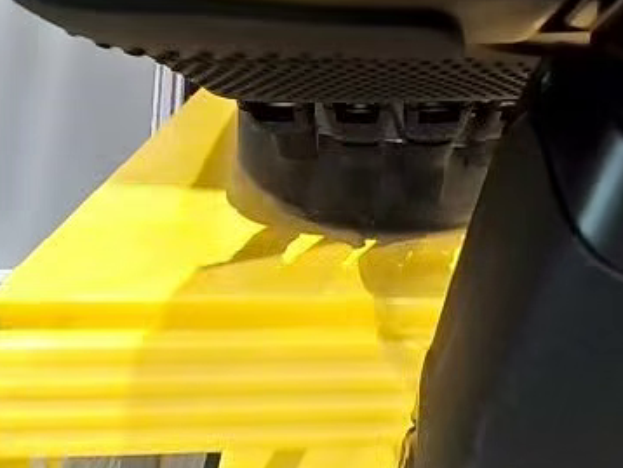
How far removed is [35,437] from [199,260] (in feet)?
0.269

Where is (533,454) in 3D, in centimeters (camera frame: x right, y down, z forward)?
(2.7, 2.7, 6.3)

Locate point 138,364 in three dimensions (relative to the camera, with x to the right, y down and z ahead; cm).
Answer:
(-5.7, 4.4, 19.4)

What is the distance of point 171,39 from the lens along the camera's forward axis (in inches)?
2.59

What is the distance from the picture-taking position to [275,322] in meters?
0.197

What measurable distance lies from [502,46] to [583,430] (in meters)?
0.047

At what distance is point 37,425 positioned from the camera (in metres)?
0.209

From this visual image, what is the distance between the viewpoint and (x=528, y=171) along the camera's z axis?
0.056 metres

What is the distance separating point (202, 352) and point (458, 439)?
5.29 inches

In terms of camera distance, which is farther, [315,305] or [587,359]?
[315,305]

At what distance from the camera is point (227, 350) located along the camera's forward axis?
191mm

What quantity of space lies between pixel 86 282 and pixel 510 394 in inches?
7.35

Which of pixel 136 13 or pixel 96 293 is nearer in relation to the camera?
pixel 136 13

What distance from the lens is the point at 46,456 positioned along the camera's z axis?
0.218m

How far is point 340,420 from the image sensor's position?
0.203 m

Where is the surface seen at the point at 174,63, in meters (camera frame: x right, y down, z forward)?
(-0.019, -0.025, 0.079)

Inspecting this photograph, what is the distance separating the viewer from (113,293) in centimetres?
20.8

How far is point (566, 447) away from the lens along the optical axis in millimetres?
61

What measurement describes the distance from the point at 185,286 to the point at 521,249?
16.7cm

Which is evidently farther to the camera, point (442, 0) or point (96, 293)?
point (96, 293)

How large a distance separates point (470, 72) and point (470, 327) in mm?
35
